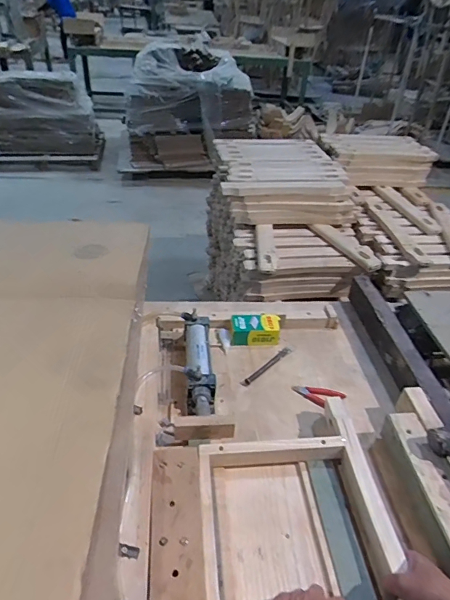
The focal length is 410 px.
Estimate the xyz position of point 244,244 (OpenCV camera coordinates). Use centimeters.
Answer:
(7.5, -20.7, 154.7)

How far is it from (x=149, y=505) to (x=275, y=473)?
0.24m

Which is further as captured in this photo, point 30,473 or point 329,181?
point 329,181

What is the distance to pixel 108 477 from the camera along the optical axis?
0.59 meters

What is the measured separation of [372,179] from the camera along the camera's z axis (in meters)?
1.86

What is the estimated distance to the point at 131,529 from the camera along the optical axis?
23.98 inches

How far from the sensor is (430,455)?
74.2 cm

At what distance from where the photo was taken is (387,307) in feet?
3.52

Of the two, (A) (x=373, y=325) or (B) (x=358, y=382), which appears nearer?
(B) (x=358, y=382)

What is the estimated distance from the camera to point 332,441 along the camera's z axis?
0.77 m

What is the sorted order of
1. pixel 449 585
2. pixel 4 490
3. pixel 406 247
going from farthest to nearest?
pixel 406 247
pixel 4 490
pixel 449 585

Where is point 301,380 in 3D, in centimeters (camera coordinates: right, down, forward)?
(18.1, 19.0, 98.1)

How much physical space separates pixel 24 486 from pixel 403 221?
159.7cm

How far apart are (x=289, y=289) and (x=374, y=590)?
3.311 ft

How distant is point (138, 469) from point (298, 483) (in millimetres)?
293

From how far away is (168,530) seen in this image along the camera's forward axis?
625 millimetres

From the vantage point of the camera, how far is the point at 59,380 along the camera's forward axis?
74.6 centimetres

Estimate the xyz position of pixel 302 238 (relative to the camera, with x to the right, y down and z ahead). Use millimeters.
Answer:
(298, -236, 1595)

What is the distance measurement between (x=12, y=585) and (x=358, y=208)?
64.57 inches

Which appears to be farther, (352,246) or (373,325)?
(352,246)

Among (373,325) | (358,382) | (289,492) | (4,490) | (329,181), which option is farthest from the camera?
(329,181)

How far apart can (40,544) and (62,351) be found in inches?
13.19

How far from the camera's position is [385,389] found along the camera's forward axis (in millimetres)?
961
